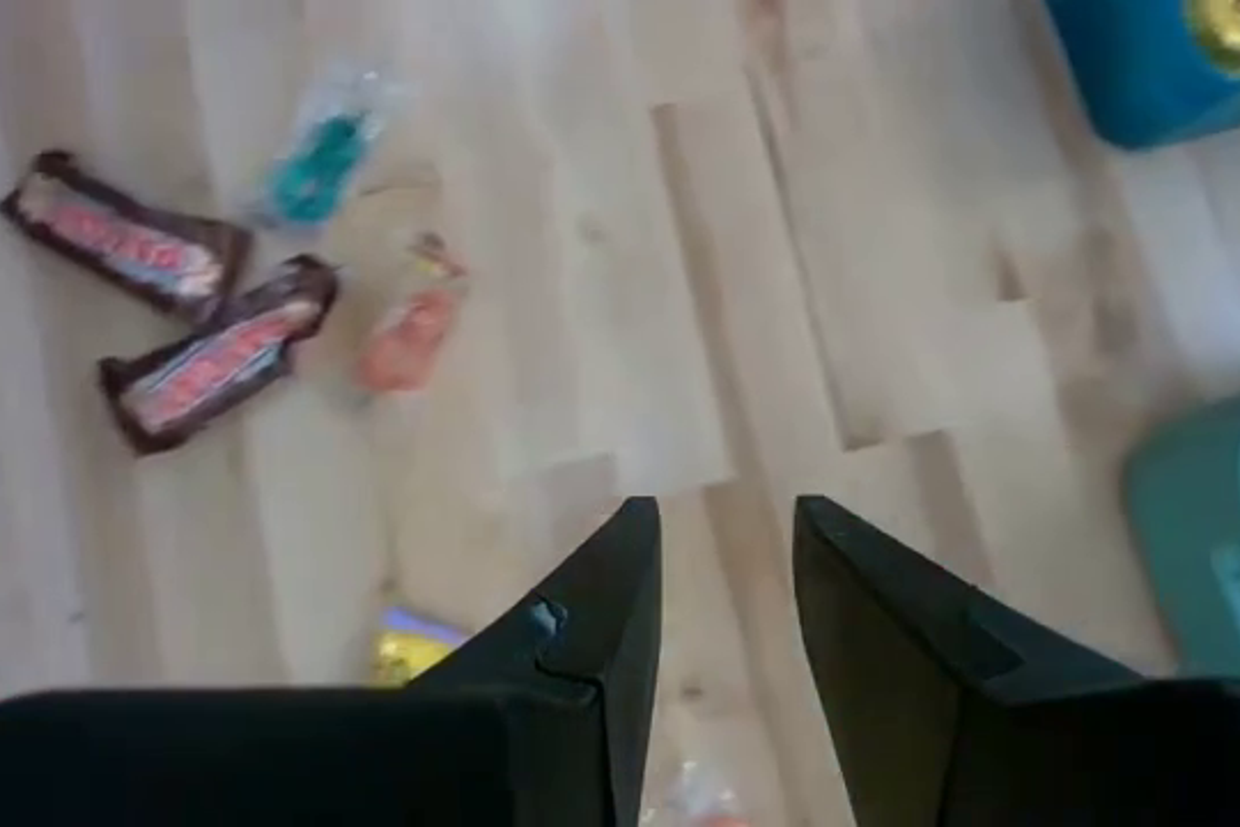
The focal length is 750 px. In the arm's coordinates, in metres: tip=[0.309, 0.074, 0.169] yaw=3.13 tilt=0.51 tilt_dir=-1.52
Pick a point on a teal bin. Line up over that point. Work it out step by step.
Teal bin: pixel (1215, 469)
Where the gripper would land: (718, 529)
Gap right in the picture ~ 0.155 m
Gap up in the picture ~ 0.020 m
Picture right, in the arm's axes = (cos(yaw), sin(yaw)) = (cos(3.13), sin(3.13)) = (-1.000, 0.012)
Picture up, in the arm's axes = (-sin(yaw), cos(yaw)) = (-0.012, -1.000)
Move = gap right * picture right + gap up * picture up = 0.155 * (-1.000, 0.012) + 0.020 * (-0.012, -1.000) = (-0.155, -0.018) m
Target = tip + move = (0.309, 0.074) + (-0.155, -0.018) = (0.154, 0.056) m
Distance to move = sqrt((-0.155)**2 + (-0.018)**2) = 0.156 m
Lined up to begin with (within 0.02 m)? 0.156 >= 0.02, so no
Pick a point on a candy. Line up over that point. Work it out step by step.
Candy: pixel (164, 253)
Where the gripper would land: (718, 529)
Gap right in the picture ~ -0.201 m
Gap up in the picture ~ 0.098 m
Picture right, in the arm's axes = (cos(yaw), sin(yaw)) = (cos(3.13), sin(3.13)) = (-1.000, 0.012)
Picture up, in the arm's axes = (-sin(yaw), cos(yaw)) = (-0.012, -1.000)
Move = gap right * picture right + gap up * picture up = -0.201 * (-1.000, 0.012) + 0.098 * (-0.012, -1.000) = (0.200, -0.100) m
Target = tip + move = (0.309, 0.074) + (0.200, -0.100) = (0.509, -0.026) m
Distance to move = sqrt(0.200**2 + (-0.100)**2) = 0.224 m
Lined up to begin with (within 0.02 m)? 0.224 >= 0.02, so no
